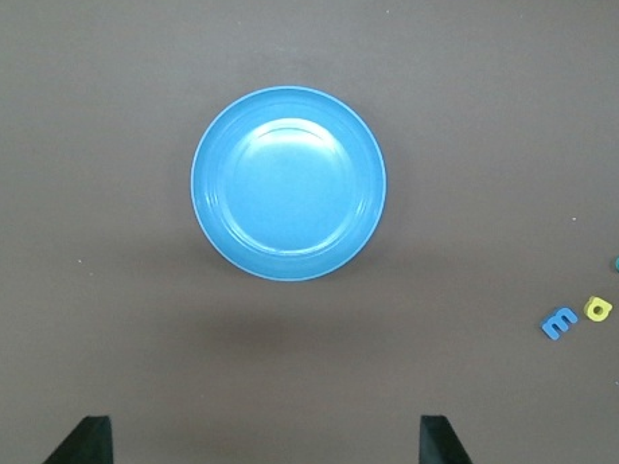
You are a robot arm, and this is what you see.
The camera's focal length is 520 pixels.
Along the viewing direction, how far away is the spot at pixel (497, 187) (centimetres)? Just the number. Answer: 55.9
What's the length of the vector from the spot at pixel (268, 226) to the spot at pixel (8, 168) (centimetres)? Just the number. Answer: 28.0
Next, the distance between the spot at pixel (232, 67) and the spot at pixel (420, 93). (Unit: centimetres) Just the number. Answer: 19.6
Looking at this photo, what's the depth of the spot at pixel (420, 93) (centimetres)? Just the number. Answer: 54.0
